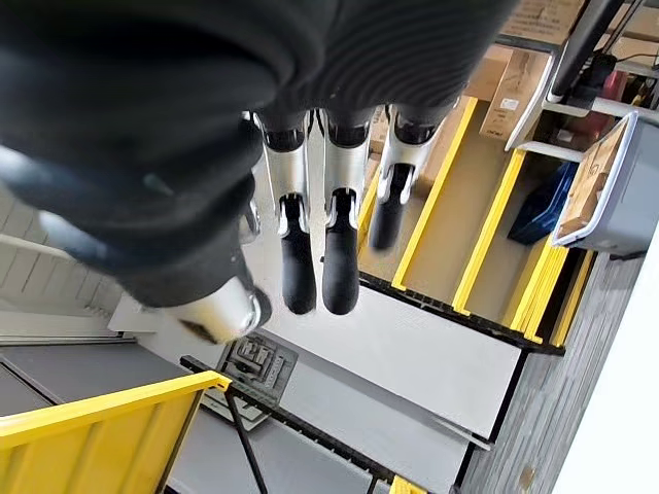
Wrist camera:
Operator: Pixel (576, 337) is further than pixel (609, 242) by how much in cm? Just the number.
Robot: 29.0
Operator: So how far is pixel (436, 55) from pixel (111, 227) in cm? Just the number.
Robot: 7.5
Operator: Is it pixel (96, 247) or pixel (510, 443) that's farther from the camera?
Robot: pixel (510, 443)
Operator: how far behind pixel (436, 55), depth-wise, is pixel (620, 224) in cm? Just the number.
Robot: 107.3
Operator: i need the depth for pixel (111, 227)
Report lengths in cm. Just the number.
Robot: 6.2
